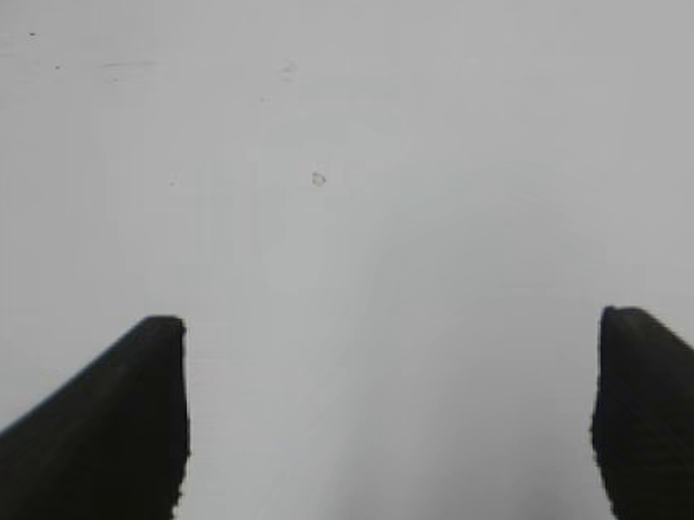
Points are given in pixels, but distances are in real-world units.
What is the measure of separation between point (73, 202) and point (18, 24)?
14.0 cm

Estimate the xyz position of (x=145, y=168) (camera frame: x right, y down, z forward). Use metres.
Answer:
(-0.105, -0.048, 0.420)

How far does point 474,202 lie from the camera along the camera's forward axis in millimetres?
405

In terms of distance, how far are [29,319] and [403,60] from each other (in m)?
0.244

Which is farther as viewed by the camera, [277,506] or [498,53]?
[498,53]

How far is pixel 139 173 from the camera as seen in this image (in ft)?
1.370

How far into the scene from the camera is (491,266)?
15.16 inches

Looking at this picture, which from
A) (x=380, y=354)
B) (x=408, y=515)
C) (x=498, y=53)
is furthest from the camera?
(x=498, y=53)

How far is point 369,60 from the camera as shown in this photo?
46.2cm

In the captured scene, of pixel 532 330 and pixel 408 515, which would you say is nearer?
pixel 408 515

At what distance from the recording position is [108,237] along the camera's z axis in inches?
15.65

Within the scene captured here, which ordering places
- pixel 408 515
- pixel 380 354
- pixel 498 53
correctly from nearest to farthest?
pixel 408 515
pixel 380 354
pixel 498 53

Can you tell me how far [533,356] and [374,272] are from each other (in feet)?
0.279

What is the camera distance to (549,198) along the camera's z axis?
0.406 m

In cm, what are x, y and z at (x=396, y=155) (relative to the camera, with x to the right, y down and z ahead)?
(2.7, -5.7, 42.4)

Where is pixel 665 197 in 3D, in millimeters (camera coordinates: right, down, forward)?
(168, -33, 405)

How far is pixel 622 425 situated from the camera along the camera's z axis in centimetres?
10.8

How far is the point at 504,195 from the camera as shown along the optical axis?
1.337 feet

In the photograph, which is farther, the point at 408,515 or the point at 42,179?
the point at 42,179

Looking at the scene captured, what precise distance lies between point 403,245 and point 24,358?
178 mm

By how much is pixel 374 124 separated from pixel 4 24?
228mm

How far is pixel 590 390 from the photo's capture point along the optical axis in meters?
0.351

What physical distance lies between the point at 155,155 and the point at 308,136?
0.266ft
